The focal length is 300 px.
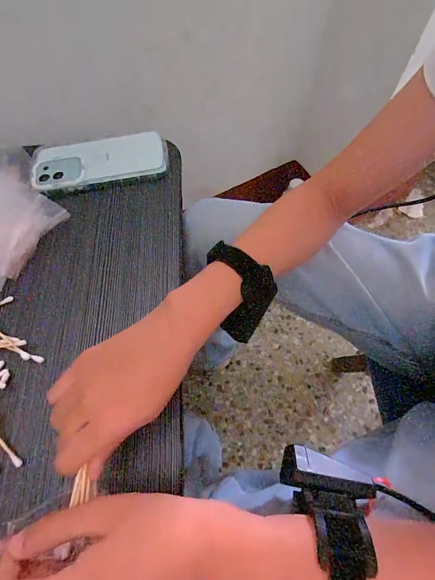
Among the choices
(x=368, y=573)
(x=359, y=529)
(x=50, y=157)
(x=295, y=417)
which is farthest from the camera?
(x=295, y=417)

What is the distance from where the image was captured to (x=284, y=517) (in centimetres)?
22.0

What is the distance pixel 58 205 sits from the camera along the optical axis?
0.352 metres

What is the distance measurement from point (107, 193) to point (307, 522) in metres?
0.377

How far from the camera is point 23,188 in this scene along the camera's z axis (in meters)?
0.359

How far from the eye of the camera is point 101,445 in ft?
0.661

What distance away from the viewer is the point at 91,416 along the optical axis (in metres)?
0.204

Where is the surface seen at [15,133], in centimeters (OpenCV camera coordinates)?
(-25.9, -20.1, 39.2)

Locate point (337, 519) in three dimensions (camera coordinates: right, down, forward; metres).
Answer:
(0.086, 0.164, 0.217)

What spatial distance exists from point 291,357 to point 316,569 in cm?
58.9

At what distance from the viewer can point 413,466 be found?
0.971 ft

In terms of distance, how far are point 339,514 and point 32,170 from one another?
0.466 metres

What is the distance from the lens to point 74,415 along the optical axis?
0.672ft

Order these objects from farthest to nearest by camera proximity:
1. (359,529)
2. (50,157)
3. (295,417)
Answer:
(295,417)
(50,157)
(359,529)

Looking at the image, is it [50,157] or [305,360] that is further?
[305,360]

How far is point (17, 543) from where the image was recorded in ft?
0.597

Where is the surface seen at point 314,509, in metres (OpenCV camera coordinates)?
(0.072, 0.162, 0.225)

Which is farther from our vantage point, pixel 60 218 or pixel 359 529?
pixel 60 218

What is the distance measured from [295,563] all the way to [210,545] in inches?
2.19

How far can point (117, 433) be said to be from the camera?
20.6cm

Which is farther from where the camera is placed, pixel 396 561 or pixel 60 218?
pixel 60 218

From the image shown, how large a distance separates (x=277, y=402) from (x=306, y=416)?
0.242ft

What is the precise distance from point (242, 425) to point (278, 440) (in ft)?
0.286
